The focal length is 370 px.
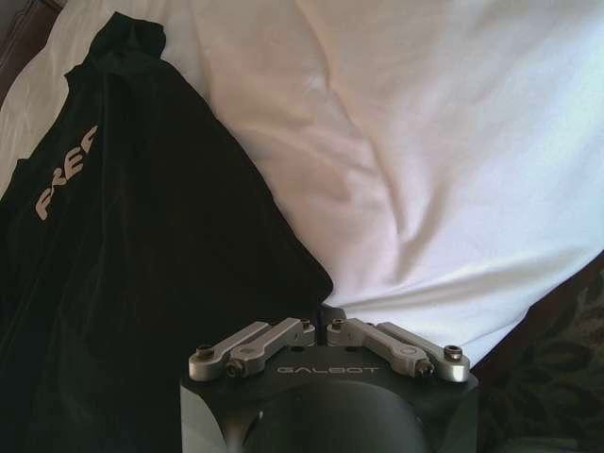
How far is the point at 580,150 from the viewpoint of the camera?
0.570ft

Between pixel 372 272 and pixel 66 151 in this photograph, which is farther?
pixel 66 151

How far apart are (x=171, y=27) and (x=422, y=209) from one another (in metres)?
0.423

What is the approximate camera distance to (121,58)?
45.8 centimetres

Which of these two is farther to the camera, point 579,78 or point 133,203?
point 133,203

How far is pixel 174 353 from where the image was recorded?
0.842 ft

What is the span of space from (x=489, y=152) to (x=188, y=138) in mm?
240

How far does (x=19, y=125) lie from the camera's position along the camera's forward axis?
0.878 meters

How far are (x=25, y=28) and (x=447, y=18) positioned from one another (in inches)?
122.63

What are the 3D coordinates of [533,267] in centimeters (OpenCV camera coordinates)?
(12.9, 2.1, 20.1)

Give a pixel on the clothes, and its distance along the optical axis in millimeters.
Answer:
(142,245), 302 millimeters

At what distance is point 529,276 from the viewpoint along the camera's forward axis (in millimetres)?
203

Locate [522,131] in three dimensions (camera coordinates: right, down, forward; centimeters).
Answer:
(11.1, -4.8, 18.1)

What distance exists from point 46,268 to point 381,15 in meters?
0.424

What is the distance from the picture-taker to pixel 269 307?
0.777 ft

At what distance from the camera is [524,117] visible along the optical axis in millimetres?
181

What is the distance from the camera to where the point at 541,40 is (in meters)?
0.178

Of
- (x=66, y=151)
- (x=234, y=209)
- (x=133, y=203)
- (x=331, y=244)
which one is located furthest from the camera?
(x=66, y=151)
